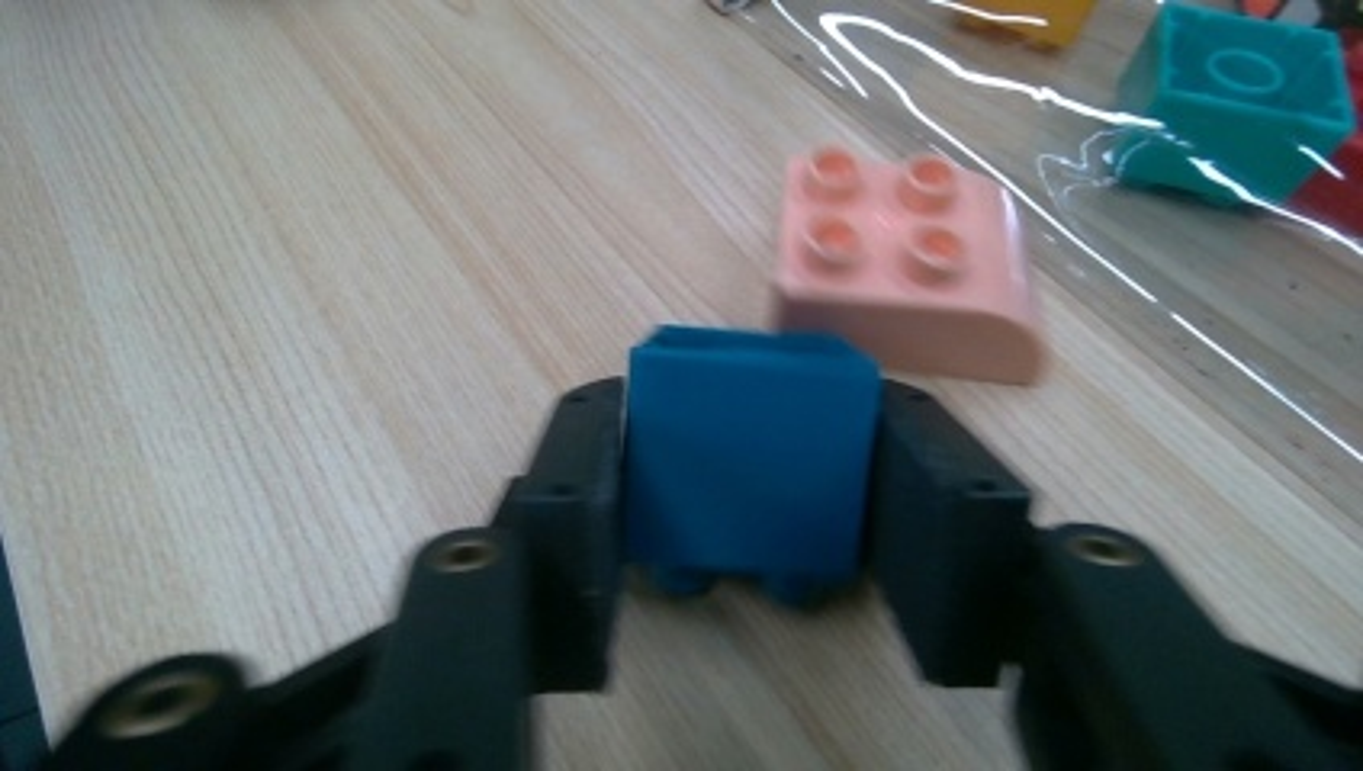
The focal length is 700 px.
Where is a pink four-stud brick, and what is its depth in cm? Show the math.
Position in the image: (904, 271)
Opposite edges: (780, 246), (1026, 276)
Span in the image = sqrt((1026 - 780)**2 + (276 - 246)**2) = 248 px
Actual span ~ 3.9 cm
Depth = focal length * actual span / span in the image = 700 * 3.9 / 248 = 11.0 cm
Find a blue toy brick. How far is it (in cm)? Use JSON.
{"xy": [750, 460], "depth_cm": 8.2}
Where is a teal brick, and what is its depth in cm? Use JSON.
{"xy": [1239, 94], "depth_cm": 12.8}
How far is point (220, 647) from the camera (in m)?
0.099
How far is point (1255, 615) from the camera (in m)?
0.100
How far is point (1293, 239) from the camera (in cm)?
13.7
